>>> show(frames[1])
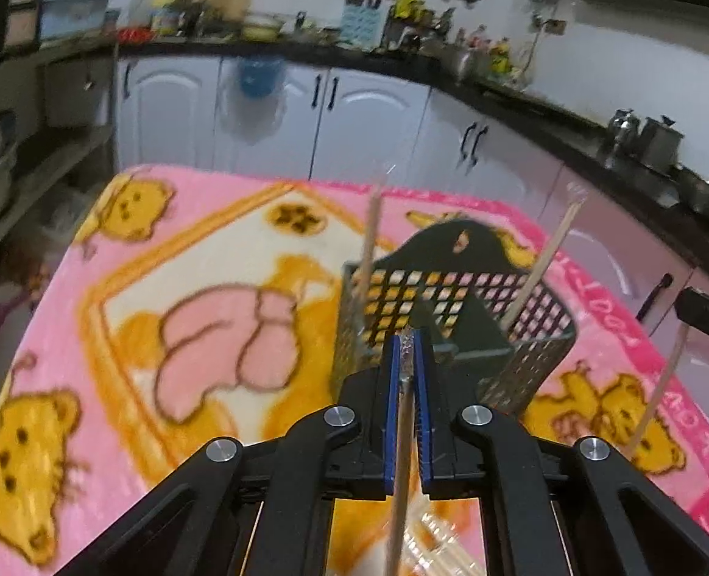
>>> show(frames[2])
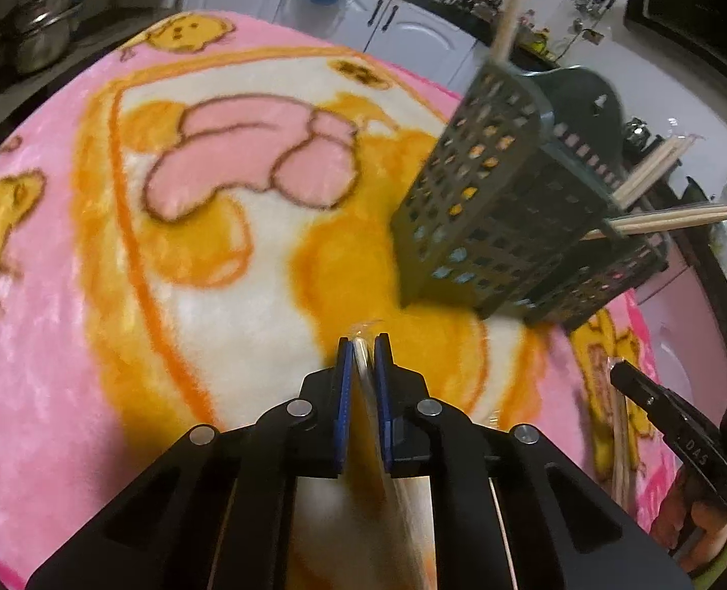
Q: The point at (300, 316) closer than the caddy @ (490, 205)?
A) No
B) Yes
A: A
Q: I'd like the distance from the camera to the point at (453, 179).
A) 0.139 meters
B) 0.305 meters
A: A
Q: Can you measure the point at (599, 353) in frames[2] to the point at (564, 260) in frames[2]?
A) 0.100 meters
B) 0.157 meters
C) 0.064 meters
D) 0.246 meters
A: B
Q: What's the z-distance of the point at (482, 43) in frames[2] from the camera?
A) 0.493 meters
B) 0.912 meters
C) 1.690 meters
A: B
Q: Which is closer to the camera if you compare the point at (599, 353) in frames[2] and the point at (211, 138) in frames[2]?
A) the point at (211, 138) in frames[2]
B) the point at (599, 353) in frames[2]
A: A
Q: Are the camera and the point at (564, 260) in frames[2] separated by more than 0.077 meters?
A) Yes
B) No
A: A
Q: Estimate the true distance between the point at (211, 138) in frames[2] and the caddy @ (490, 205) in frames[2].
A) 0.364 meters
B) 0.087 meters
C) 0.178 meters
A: C
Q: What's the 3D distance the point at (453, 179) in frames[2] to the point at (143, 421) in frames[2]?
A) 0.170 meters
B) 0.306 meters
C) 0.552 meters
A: A
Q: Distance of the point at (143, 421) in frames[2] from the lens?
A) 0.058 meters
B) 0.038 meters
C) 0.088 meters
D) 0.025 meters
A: C
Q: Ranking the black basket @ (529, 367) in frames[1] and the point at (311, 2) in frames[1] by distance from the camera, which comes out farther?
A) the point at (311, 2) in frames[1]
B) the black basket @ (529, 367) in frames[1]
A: A
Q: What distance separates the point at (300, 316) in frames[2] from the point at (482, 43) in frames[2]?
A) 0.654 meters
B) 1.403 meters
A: B
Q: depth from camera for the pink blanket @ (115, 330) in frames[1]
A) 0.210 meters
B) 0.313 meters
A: B
